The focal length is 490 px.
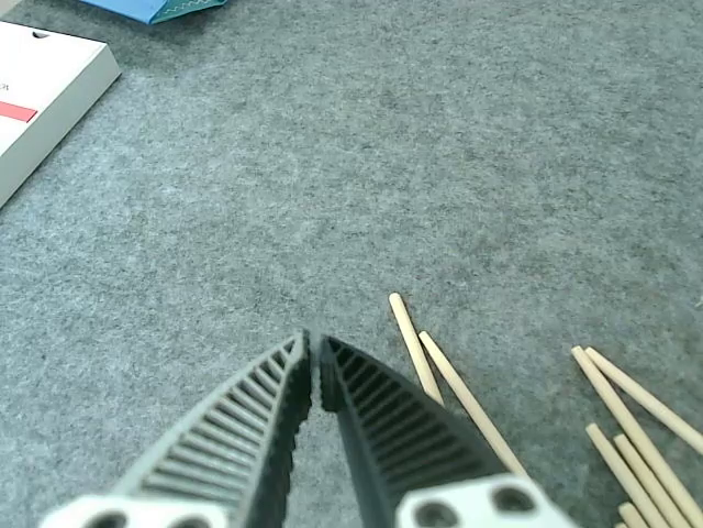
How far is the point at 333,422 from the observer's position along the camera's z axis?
0.20 meters

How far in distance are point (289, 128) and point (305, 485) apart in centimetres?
19.7

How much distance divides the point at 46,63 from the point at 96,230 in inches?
4.98

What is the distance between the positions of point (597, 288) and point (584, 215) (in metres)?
0.04

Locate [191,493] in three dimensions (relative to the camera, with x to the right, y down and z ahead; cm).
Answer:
(-2.5, 3.6, 7.9)

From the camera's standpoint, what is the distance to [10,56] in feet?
1.03

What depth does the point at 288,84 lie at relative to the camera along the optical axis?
318 millimetres

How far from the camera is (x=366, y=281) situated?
0.24 metres

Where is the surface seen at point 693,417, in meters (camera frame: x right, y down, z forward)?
(0.136, 0.061, 0.196)

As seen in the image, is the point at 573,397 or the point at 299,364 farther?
the point at 573,397

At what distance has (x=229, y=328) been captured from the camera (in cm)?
23.2

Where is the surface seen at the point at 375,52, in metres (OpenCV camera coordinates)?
(0.017, -0.140, 0.328)

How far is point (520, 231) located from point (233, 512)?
0.681ft

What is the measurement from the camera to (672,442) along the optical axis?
0.631 feet

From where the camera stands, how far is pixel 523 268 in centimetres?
23.6

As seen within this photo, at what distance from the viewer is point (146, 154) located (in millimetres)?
293

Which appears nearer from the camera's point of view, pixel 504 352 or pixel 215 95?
pixel 504 352

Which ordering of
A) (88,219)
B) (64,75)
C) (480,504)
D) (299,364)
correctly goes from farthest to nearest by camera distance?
(64,75)
(88,219)
(299,364)
(480,504)

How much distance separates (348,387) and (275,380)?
17mm

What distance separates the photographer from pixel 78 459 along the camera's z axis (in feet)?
0.68

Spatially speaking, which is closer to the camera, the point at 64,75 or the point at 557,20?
the point at 64,75

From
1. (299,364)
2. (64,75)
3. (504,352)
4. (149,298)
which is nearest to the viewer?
(299,364)

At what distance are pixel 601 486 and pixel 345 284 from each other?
0.13m
